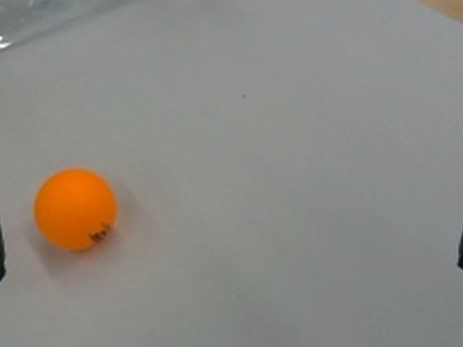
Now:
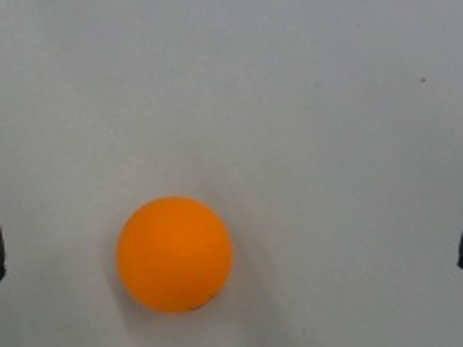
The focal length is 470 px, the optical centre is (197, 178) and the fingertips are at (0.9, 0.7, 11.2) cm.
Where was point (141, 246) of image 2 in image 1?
[49, 203]
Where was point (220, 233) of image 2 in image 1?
[105, 186]
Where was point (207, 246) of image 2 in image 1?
[96, 193]
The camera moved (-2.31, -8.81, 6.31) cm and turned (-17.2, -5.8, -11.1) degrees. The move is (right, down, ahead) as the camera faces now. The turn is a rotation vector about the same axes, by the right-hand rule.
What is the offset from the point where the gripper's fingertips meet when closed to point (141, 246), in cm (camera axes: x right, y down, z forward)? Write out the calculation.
Match in image 1: (49, 203)
Lens distortion: small
With the camera's turn undone = (49, 203) rotated by (17.2, 5.8, 11.1) degrees = (107, 36)
Disparity in y = 36 − 246 = -210 px
Pixels from centre = 36 − 178 = -142 px
Depth = (focal length × move down − pixels from centre × move ahead) ÷ disparity = (470 × (-8.81) − (-142) × 6.31) ÷ (-210) = (-4140.7 − (-896.02)) ÷ (-210) = -3244.68 ÷ (-210) = 15.5 cm
Right of the camera = (x − centre x) × depth ÷ focal length = (141 − 197) × 15.5 ÷ 470 = -1.8 cm
Down from the camera = (y − centre y) × depth ÷ focal length = (246 − 178) × 15.5 ÷ 470 = 2.2 cm
Offset = (right, down, depth) − fingertips = (-1.8, 2.2, 15.5) − (0.9, 0.7, 11.2) = (-2.7, 1.5, 4.3) cm
Between the fingers? no
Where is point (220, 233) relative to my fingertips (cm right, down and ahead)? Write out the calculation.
Match in image 1: (105, 186)
Lens distortion: small
With the camera's turn undone = (105, 186) rotated by (17.2, 5.8, 11.1) degrees = (165, 29)
Disparity in y = 29 − 233 = -204 px
Pixels from centre = 29 − 178 = -149 px
Depth = (focal length × move down − pixels from centre × move ahead) ÷ disparity = (470 × (-8.81) − (-149) × 6.31) ÷ (-204) = (-4140.7 − (-940.19)) ÷ (-204) = -3200.51 ÷ (-204) = 15.7 cm
Right of the camera = (x − centre x) × depth ÷ focal length = (220 − 197) × 15.7 ÷ 470 = 0.8 cm
Down from the camera = (y − centre y) × depth ÷ focal length = (233 − 178) × 15.7 ÷ 470 = 1.8 cm
Offset = (right, down, depth) − fingertips = (0.8, 1.8, 15.7) − (0.9, 0.7, 11.2) = (-0.1, 1.1, 4.5) cm
Between the fingers? no
